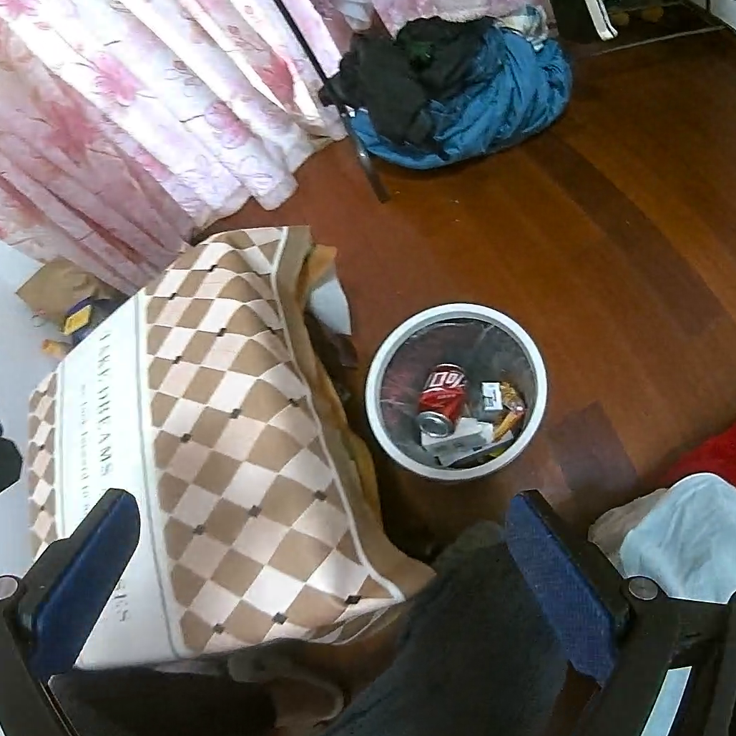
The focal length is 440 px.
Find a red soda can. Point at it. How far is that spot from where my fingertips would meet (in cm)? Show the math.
Where the fingertips would meet: pixel (325, 489), depth ≈ 12.9 cm
Red soda can: pixel (445, 386), depth ≈ 67.2 cm
Ahead = object depth - fingertip depth = 67.2 - 12.9 = 54.3 cm
Right of the fingertips ≈ 19.3 cm
Down from the fingertips ≈ -0.7 cm
Straight-line distance = √(ahead² + right² + down²) = √(54.3² + 19.3² + (-0.7)²) = 57.6 cm
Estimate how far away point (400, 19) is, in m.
0.965
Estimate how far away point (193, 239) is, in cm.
139.5
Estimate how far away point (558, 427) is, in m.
0.718
